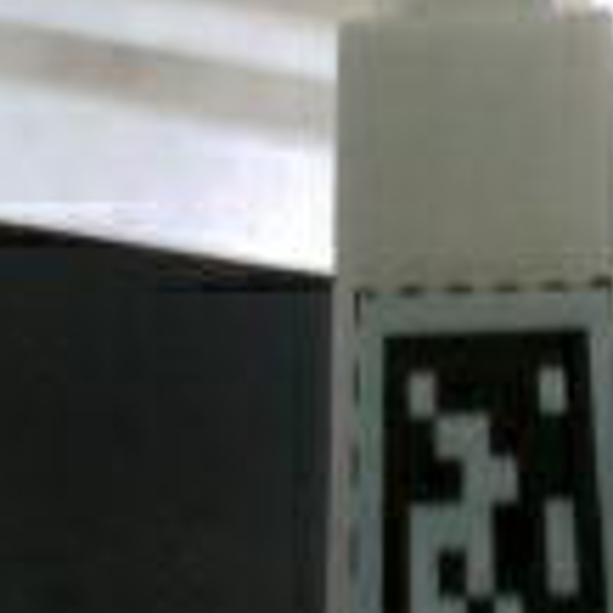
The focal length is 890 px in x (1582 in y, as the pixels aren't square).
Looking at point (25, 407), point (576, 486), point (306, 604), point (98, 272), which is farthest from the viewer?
point (306, 604)

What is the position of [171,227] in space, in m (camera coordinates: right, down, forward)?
(-0.023, -0.008, 0.158)

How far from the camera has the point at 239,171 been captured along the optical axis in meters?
0.15

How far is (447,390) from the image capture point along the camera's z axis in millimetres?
79

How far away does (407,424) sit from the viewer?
0.08 metres

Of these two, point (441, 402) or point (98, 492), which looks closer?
point (441, 402)

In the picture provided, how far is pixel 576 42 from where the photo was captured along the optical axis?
0.08 meters

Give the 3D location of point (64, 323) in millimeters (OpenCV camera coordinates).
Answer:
(-58, 2, 227)

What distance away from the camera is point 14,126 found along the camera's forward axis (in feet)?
0.50

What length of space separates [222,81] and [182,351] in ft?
0.28

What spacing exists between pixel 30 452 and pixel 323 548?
83 mm

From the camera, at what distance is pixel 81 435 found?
0.25m

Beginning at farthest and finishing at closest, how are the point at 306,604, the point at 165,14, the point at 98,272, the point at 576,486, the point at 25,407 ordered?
1. the point at 306,604
2. the point at 25,407
3. the point at 98,272
4. the point at 165,14
5. the point at 576,486

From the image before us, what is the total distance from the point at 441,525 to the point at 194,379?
0.537 ft

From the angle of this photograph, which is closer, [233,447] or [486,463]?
[486,463]

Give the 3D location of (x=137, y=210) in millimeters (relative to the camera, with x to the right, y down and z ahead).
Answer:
(-28, -9, 157)

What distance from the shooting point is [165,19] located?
147 mm

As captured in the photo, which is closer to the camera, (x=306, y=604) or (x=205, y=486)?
(x=205, y=486)

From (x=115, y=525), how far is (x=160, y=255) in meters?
0.08

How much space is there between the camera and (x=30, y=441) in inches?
9.96

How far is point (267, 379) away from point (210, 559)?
2.35 inches

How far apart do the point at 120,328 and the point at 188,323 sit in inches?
0.65

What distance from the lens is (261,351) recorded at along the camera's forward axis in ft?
0.75
